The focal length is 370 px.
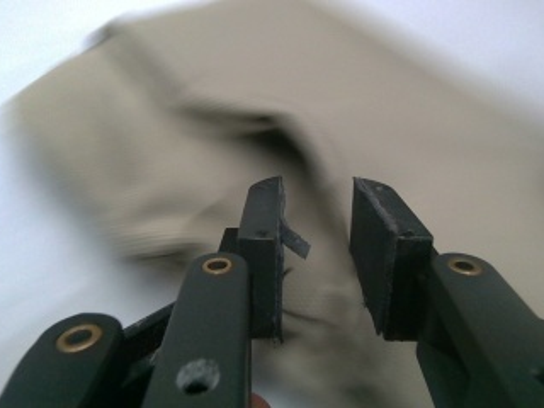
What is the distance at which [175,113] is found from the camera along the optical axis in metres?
0.148

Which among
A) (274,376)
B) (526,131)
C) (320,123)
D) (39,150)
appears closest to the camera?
(274,376)

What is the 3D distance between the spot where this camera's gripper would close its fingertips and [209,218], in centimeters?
3.4

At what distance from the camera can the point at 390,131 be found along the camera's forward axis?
0.191 m

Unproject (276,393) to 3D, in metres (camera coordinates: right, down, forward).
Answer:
(0.001, 0.053, 0.103)

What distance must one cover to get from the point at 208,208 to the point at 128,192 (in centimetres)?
2.6

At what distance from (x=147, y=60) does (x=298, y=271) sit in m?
0.111

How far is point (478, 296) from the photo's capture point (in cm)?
6.4

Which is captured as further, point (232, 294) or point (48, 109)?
point (48, 109)

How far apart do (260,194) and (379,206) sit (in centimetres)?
3.1

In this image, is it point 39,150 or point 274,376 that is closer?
point 274,376

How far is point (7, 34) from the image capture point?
166 millimetres

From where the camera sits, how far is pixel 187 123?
0.147 metres

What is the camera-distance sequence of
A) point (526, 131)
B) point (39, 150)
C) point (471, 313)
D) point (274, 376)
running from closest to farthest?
point (471, 313) → point (274, 376) → point (39, 150) → point (526, 131)

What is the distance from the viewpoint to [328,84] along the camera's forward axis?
0.637 feet

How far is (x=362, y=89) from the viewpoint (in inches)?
7.89

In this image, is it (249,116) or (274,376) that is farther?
(249,116)

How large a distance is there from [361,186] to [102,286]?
8.9cm

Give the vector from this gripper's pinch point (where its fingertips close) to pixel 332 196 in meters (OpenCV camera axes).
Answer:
(0.011, -0.005, 0.034)

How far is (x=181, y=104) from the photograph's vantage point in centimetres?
14.9

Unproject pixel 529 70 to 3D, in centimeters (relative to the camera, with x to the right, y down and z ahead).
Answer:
(18.9, -9.8, 26.4)

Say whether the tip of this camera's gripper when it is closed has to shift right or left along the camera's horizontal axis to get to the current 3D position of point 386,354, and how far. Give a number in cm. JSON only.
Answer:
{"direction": "right", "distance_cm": 2.3}

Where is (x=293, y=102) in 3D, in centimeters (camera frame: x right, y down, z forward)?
(1.0, -4.9, 17.8)

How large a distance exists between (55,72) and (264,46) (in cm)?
9.9

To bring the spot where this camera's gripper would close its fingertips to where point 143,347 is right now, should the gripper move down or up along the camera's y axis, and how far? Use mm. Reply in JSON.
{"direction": "down", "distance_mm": 24}

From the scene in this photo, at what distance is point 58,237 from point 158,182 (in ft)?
0.132

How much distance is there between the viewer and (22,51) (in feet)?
0.539
